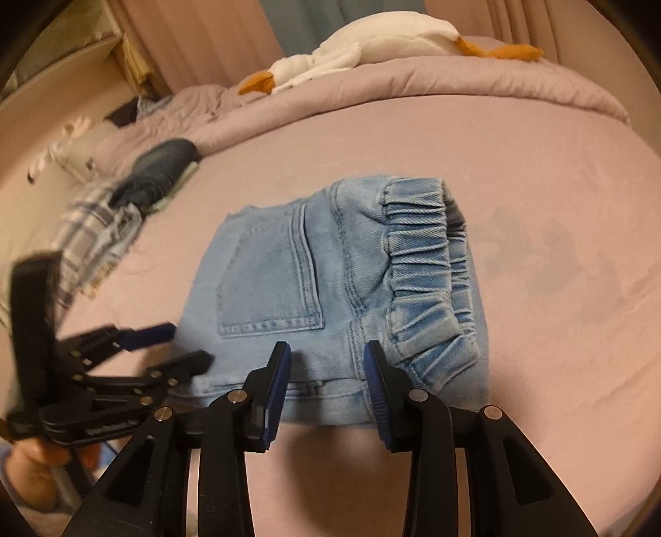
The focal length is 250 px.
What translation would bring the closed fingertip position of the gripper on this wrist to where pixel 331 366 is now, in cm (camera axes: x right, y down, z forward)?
(-0.1, 0.3, -1.2)

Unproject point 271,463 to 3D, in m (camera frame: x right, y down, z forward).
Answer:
(-0.033, 0.099, 0.111)

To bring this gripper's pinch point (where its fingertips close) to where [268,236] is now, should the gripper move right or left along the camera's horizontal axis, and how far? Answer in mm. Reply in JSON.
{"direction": "left", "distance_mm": 44}

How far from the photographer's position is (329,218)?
13.8cm

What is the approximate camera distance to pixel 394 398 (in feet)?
0.248

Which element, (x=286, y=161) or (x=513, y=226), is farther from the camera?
(x=286, y=161)

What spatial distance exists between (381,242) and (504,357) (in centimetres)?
8.9

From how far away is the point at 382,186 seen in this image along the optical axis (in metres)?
0.118

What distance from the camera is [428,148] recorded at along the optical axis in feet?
0.829

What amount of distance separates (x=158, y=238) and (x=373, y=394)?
43.0cm

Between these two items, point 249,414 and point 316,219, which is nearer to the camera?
point 249,414

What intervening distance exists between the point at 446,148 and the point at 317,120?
29.7cm

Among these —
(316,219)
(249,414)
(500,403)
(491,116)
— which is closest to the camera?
(249,414)

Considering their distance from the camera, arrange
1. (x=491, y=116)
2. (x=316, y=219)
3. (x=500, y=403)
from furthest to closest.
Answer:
(x=491, y=116)
(x=316, y=219)
(x=500, y=403)

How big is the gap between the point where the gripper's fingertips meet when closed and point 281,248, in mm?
70

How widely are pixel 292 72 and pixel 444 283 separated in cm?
79.9

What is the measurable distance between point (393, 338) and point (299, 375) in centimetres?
5.0

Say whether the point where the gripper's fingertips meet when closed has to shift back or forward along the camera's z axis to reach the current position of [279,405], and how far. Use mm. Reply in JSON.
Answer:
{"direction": "back", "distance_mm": 48}

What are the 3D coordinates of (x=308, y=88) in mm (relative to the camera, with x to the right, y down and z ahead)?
(-53, -420, 434)

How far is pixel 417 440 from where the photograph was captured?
0.191 feet

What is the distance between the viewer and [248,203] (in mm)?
299

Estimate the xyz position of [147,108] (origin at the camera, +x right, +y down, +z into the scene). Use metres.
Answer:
(-0.930, -0.871, 0.792)

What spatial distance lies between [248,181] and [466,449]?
1.276 feet

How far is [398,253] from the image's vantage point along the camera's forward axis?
0.374 ft

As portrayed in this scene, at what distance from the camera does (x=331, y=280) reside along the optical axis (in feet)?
0.444

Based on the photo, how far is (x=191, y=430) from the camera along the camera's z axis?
6.1 cm
